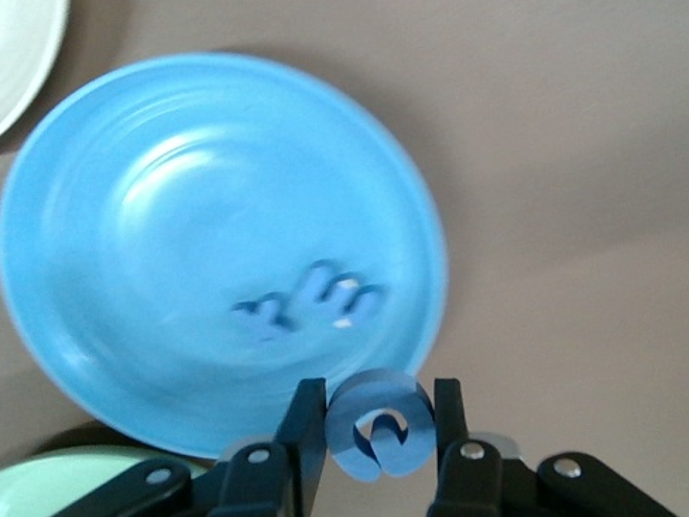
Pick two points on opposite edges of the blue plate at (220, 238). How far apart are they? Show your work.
Actual size ≈ 19.5 cm
Opposite edges: (15, 326), (408, 161)
Size in the image = √((408 - 15)² + (326 - 161)²) = 426 px
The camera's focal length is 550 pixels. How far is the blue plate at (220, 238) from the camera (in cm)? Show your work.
Depth = focal length × actual size / size in the image = 550 × 19.5 / 426 = 25.2 cm
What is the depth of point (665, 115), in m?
0.260
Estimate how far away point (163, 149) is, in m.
0.249
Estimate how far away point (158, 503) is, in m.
0.101
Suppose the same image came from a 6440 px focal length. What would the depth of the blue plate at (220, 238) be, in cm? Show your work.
Depth = focal length × actual size / size in the image = 6440 × 19.5 / 426 = 294.8 cm
